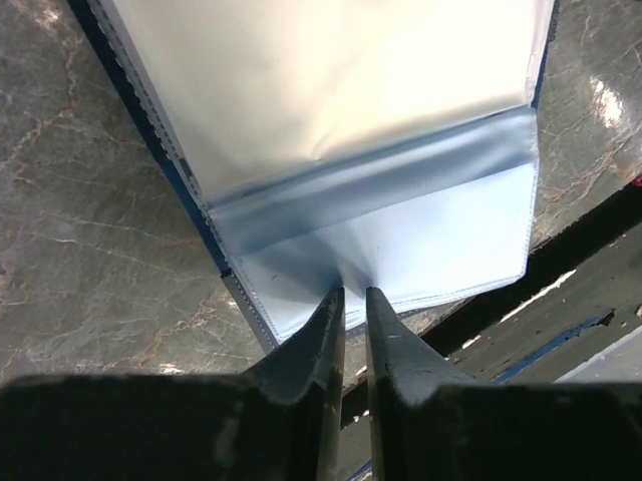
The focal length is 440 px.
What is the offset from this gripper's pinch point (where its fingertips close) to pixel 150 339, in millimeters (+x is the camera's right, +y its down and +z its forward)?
(-68, 14, 1)

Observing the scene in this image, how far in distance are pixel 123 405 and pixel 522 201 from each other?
129mm

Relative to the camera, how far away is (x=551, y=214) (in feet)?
0.54

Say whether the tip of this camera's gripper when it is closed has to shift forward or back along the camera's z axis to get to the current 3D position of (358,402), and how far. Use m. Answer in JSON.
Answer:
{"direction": "forward", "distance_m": 0.080}

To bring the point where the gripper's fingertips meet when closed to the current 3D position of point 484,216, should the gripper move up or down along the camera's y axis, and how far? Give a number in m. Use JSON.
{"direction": "up", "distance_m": 0.026}

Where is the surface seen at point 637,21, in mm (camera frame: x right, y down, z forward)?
(91, -63, 117)

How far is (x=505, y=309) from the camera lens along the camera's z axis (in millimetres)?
207

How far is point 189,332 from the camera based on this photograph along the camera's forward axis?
0.500 feet

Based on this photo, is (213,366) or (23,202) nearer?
(23,202)

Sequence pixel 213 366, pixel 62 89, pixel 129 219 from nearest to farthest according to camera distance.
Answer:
pixel 62 89
pixel 129 219
pixel 213 366

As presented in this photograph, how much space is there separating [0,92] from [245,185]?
0.170 feet

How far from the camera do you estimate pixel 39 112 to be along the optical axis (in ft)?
0.31

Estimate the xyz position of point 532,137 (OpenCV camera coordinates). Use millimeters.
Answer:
(61, -30, 121)

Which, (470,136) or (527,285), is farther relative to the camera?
(527,285)

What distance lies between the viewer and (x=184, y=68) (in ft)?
0.30

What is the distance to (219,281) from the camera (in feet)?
0.46

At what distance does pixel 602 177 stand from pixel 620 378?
25.2cm

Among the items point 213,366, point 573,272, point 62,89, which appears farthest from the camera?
point 573,272

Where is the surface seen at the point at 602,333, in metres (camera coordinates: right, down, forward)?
(0.171, 0.056, 0.248)

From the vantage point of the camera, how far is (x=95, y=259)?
4.82 inches

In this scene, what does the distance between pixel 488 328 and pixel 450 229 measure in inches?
3.92

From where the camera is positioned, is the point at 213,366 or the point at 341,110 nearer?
the point at 341,110

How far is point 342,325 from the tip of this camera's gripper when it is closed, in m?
0.04

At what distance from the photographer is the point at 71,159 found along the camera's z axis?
103 millimetres

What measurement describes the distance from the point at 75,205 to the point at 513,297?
182mm

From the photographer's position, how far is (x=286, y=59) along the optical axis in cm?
9.7

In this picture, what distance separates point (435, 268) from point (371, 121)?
0.06 metres
